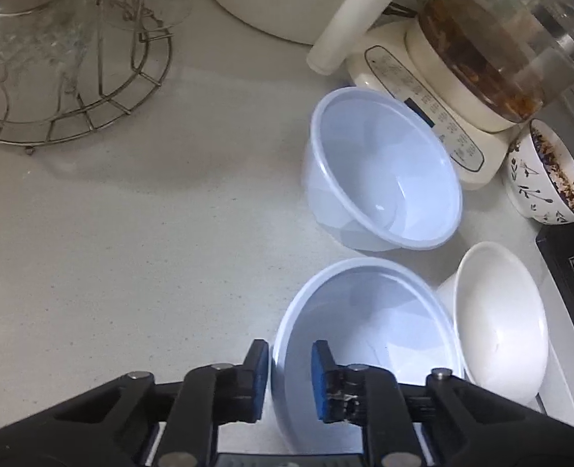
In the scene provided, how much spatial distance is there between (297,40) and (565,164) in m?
0.34

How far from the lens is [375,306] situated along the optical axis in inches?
7.99

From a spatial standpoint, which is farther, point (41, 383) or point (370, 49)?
point (370, 49)

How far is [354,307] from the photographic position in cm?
19.9

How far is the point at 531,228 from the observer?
0.37 metres

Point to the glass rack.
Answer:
(37, 44)

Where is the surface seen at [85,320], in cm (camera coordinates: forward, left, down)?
(16.9, 10.1, 4.2)

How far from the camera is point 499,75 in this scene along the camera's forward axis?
0.27m

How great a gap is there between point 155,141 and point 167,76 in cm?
6.0

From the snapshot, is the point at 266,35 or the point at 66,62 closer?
the point at 66,62

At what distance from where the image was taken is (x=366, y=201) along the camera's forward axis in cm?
27.3

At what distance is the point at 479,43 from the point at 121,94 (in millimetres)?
281

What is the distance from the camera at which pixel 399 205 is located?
281 millimetres

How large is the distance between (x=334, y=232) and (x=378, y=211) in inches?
1.98

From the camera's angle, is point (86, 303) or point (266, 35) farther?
point (266, 35)

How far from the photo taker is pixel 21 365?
0.14 m

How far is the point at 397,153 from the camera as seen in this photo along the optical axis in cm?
28.1

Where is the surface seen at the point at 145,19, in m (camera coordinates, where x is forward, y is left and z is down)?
(0.254, 0.112, -0.171)
